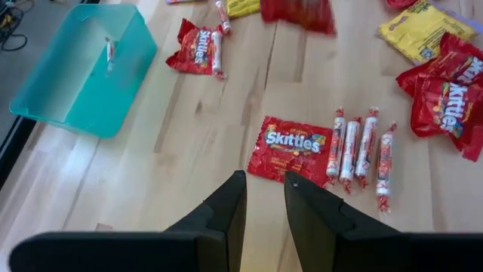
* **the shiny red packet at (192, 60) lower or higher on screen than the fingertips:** higher
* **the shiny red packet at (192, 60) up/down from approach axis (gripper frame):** up: 0.04 meters
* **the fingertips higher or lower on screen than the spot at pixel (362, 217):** higher
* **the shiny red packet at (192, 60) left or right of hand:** left
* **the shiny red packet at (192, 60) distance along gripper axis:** 0.27 meters
